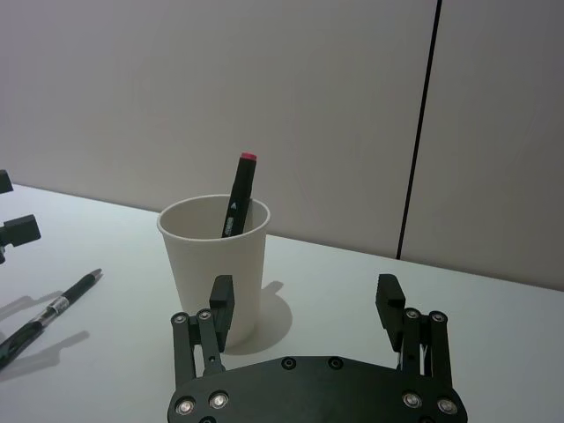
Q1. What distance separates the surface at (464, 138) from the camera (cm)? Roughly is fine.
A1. 36 centimeters

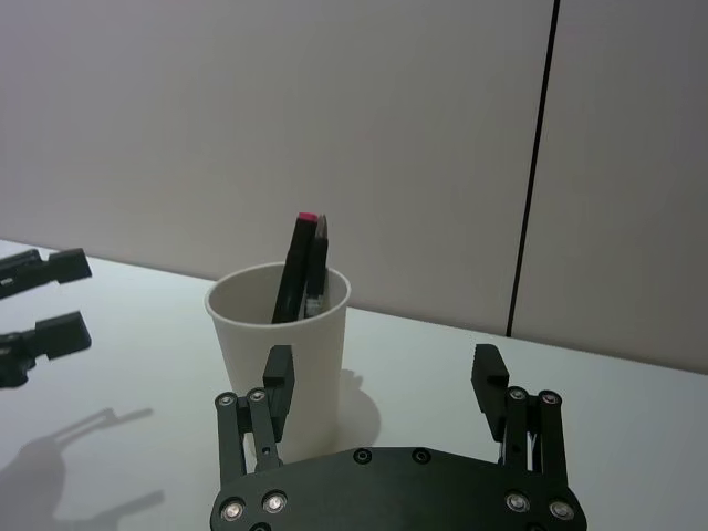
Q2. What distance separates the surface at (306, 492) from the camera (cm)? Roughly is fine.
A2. 11 centimeters

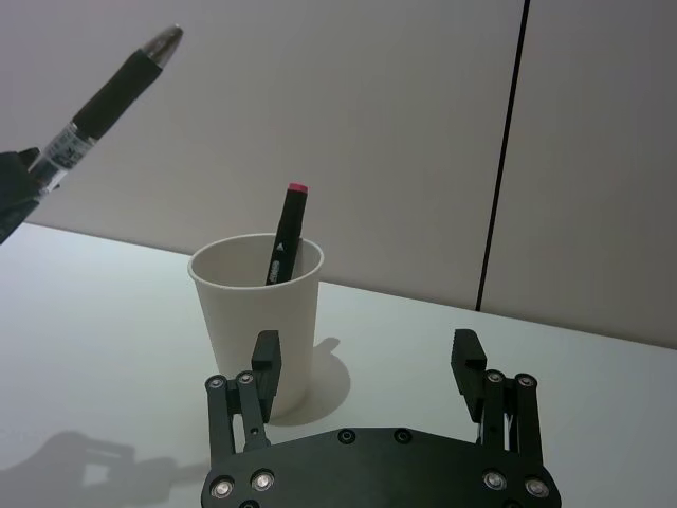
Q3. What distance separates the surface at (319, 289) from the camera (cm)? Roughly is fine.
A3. 48 centimeters

